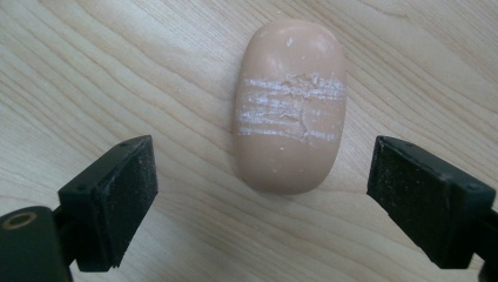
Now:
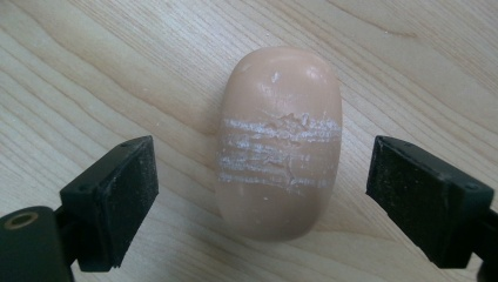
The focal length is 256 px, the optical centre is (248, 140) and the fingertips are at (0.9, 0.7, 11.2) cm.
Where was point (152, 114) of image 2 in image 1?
[174, 81]
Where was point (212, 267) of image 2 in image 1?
[227, 225]
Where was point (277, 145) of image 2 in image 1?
[292, 101]
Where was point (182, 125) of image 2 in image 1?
[202, 91]
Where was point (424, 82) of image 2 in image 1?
[415, 57]
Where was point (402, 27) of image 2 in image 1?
[395, 9]
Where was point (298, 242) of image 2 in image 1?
[307, 201]
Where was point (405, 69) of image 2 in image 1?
[399, 46]
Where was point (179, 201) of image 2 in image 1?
[197, 162]
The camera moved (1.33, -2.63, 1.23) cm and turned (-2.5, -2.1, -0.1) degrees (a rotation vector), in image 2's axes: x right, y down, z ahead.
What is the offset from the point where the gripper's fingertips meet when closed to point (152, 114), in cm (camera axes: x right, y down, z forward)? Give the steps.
Match in image 1: (174, 81)
Lens distortion: small
With the camera's turn undone = (174, 81) rotated by (2.5, 2.1, 0.1) degrees = (183, 70)
Disparity in y = 70 - 114 = -44 px
Pixels from centre = 70 - 140 = -70 px
Depth = (focal length * move down - pixels from centre * move ahead) / disparity = (256 * (-2.63) - (-70) * 1.23) / (-44) = (-673.28 - (-86.1)) / (-44) = -587.18 / (-44) = 13.3 cm
Right of the camera = (x - centre x) * depth / focal length = (152 - 248) * 13.3 / 256 = -5.0 cm
Down from the camera = (y - centre y) * depth / focal length = (114 - 140) * 13.3 / 256 = -1.4 cm
From the fingertips = (right, down, depth) - fingertips = (-5.0, -1.4, 13.3) - (0.9, 0.7, 11.2) = (-5.9, -2.1, 2.1) cm
Between the fingers? no
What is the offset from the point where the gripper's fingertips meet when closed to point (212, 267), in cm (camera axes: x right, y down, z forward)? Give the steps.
Match in image 1: (227, 225)
Lens distortion: small
With the camera's turn undone = (227, 225) rotated by (2.5, 2.1, 0.1) degrees = (237, 213)
Disparity in y = 213 - 267 = -54 px
Pixels from centre = 213 - 140 = 73 px
Depth = (focal length * move down - pixels from centre * move ahead) / disparity = (256 * (-2.63) - 73 * 1.23) / (-54) = (-673.28 - 89.79) / (-54) = -763.07 / (-54) = 14.1 cm
Right of the camera = (x - centre x) * depth / focal length = (212 - 248) * 14.1 / 256 = -2.0 cm
Down from the camera = (y - centre y) * depth / focal length = (267 - 140) * 14.1 / 256 = 7.0 cm
From the fingertips = (right, down, depth) - fingertips = (-2.0, 7.0, 14.1) - (0.9, 0.7, 11.2) = (-2.9, 6.3, 2.9) cm
Between the fingers? no
